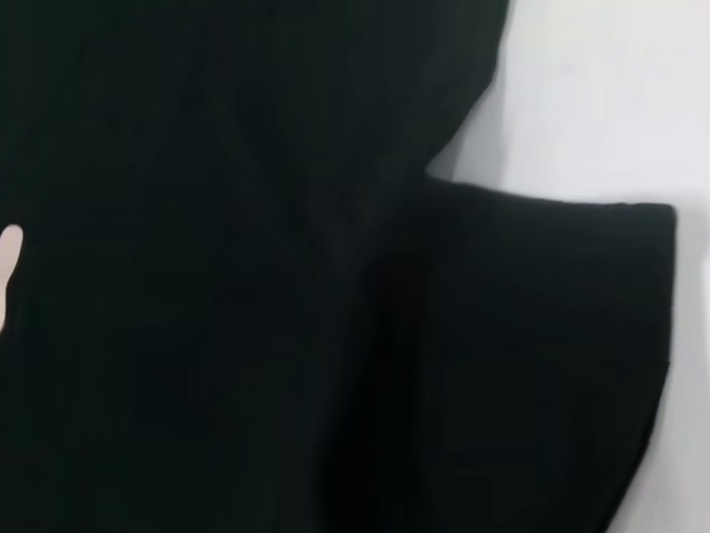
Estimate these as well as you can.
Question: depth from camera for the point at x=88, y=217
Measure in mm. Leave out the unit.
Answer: 310

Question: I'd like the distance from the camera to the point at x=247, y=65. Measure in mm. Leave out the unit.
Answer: 298

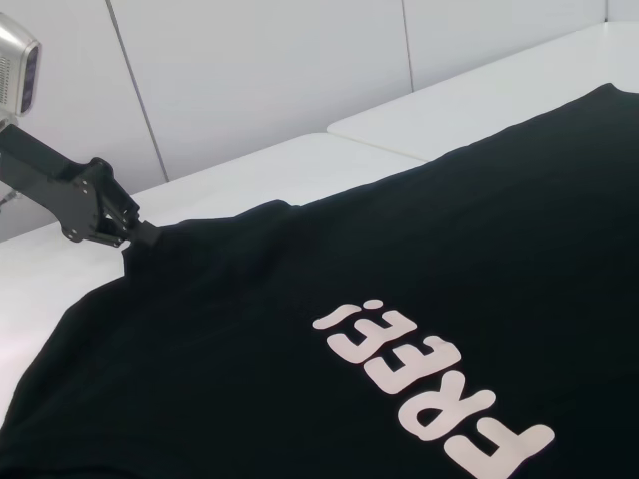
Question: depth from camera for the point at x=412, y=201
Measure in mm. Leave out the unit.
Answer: 555

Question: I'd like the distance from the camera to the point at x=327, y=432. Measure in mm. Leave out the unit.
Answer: 318

